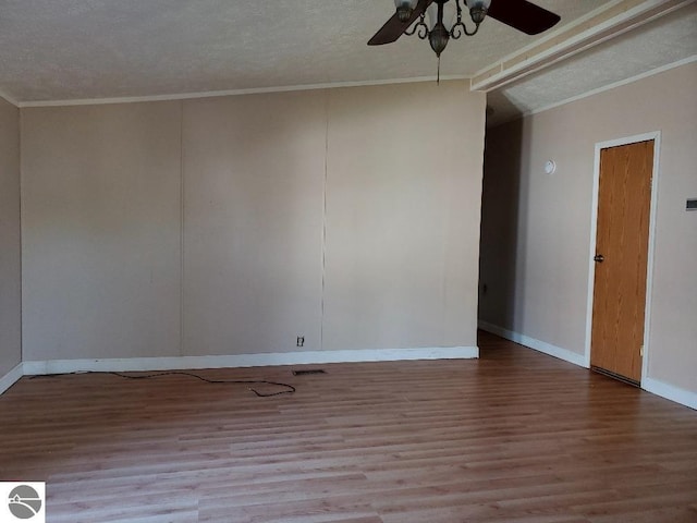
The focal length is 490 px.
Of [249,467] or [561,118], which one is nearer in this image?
[249,467]

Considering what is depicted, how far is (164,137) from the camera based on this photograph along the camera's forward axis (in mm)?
4289

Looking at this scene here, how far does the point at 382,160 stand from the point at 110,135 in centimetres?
243

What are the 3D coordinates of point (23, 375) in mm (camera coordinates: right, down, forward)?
(-2721, 953, 4117)

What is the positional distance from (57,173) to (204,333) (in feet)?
5.99

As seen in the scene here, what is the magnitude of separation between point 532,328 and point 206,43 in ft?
14.3

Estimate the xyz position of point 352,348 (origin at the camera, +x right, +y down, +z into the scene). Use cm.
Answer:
(4, 84, 479)

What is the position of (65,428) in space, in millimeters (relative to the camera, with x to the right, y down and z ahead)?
(-1772, 1048, 3084)

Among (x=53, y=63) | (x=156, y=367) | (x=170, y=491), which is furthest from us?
(x=156, y=367)

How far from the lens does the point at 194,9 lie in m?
2.67

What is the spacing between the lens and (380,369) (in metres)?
4.55

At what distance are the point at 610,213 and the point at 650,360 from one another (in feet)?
4.35

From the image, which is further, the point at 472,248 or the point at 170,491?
the point at 472,248

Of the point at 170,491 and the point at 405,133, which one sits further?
the point at 405,133

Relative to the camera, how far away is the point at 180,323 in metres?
4.40

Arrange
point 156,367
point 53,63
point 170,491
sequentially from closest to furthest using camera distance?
point 170,491 < point 53,63 < point 156,367

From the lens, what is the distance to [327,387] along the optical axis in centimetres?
400

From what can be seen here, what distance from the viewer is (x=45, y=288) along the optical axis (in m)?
4.16

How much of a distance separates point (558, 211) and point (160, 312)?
403 centimetres

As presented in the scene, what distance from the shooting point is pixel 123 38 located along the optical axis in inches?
115

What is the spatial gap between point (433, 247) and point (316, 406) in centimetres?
210

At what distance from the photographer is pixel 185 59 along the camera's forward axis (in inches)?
134

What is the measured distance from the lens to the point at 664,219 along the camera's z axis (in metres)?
3.87
